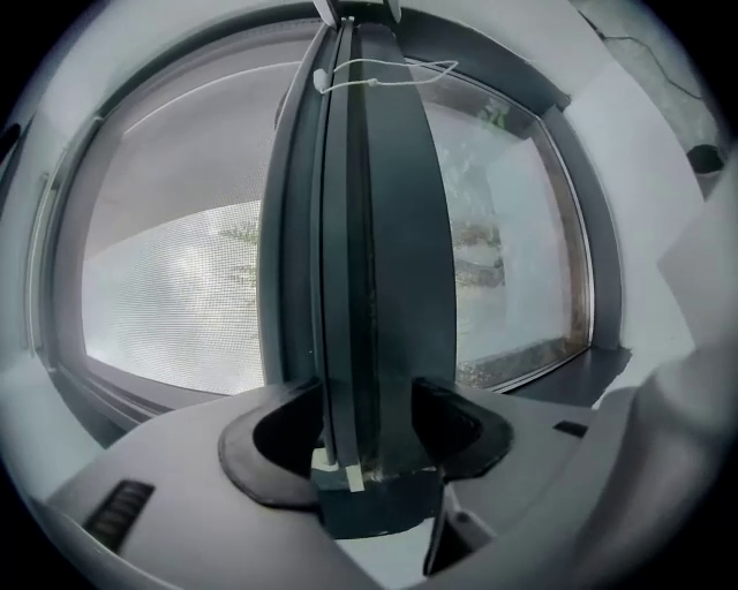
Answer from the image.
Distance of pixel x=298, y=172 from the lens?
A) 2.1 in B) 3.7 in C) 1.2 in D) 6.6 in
B

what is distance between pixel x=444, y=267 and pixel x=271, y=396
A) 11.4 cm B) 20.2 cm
A

